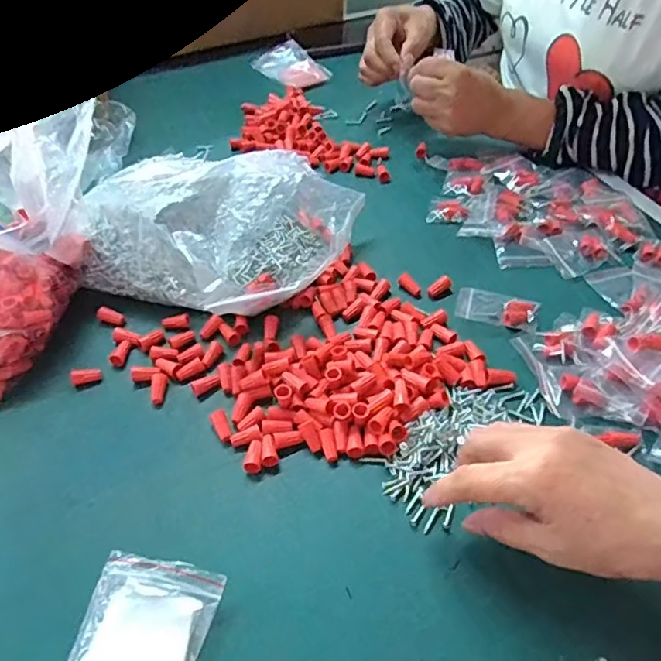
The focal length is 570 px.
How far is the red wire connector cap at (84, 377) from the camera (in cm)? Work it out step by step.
Endpoints: (69, 379), (102, 376)
Real size ≈ 2.5 cm
Apparent size = √((102 − 69)² + (379 − 376)²) = 33 px
Distance = focal length × real size / apparent size = 570 × 2.5 / 33 = 43.2 cm
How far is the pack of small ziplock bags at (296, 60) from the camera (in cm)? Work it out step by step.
Endpoints: (251, 63), (332, 75)
Real size ≈ 11.3 cm
Apparent size = √((332 − 251)² + (75 − 63)²) = 82 px
Distance = focal length × real size / apparent size = 570 × 11.3 / 82 = 78.5 cm
